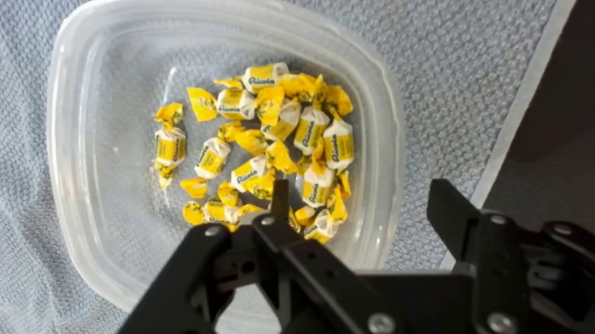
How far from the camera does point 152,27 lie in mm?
191

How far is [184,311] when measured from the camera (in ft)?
0.264

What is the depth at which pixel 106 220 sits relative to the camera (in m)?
0.241

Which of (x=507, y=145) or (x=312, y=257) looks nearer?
(x=312, y=257)

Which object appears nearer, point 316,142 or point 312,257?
point 312,257

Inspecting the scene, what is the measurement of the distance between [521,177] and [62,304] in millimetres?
359

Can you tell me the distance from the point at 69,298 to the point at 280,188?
0.254m

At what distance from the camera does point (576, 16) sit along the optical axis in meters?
0.154

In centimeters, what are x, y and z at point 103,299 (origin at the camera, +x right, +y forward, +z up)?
(-16.1, 28.0, -10.8)

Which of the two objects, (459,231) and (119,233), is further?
(119,233)

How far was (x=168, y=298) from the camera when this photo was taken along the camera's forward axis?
0.275 ft

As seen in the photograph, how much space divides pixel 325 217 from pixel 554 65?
0.440ft

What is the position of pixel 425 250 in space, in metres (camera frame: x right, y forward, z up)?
(0.074, 0.201, -0.049)

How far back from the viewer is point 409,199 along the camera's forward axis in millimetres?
193

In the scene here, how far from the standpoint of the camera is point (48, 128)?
228mm

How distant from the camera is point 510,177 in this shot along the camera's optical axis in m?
0.182

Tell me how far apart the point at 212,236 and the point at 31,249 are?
260 millimetres

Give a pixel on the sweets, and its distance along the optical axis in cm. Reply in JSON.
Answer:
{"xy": [311, 132], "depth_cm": 17.6}
